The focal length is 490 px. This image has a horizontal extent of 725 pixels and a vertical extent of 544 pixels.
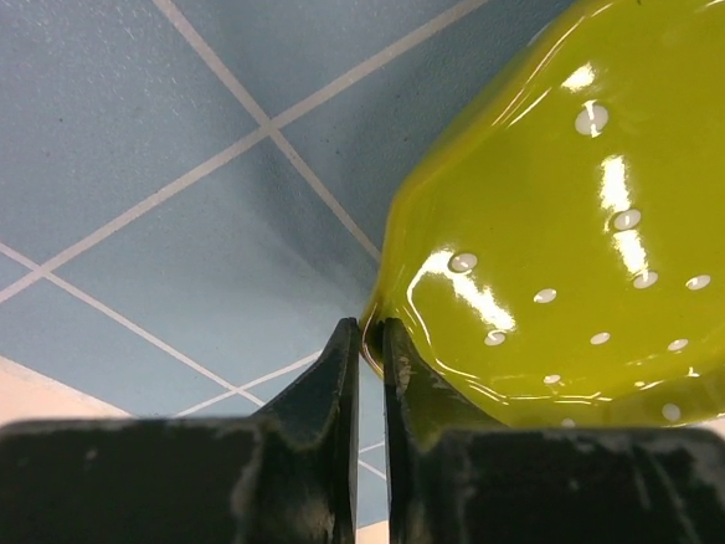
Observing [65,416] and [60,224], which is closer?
[60,224]

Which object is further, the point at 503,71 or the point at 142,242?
the point at 142,242

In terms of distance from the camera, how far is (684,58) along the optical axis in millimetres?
98

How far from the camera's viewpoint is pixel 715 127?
111mm

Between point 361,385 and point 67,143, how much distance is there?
5.36 inches

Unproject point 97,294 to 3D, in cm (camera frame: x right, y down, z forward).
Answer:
(-8.0, 0.7, 14.9)

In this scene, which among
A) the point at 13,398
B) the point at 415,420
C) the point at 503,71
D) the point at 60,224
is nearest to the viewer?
the point at 415,420

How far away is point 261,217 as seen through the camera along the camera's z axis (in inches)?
5.21

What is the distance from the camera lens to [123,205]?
126 millimetres

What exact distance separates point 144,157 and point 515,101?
87mm

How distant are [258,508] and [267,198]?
9.9cm

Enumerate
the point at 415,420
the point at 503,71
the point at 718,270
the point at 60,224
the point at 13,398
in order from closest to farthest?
the point at 415,420 < the point at 503,71 < the point at 60,224 < the point at 718,270 < the point at 13,398

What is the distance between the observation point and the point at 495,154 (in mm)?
114

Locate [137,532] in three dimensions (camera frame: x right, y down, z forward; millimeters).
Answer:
(-14, 16, 30)

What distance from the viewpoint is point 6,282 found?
0.466ft

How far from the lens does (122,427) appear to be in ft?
0.113

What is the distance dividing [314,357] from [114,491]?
153 millimetres

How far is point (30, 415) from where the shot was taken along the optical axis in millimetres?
195

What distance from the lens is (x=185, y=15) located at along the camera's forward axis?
0.308 feet

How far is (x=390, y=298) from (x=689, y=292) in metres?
0.102

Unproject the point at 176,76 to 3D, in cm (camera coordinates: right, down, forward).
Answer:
(-3.9, -4.1, 10.2)
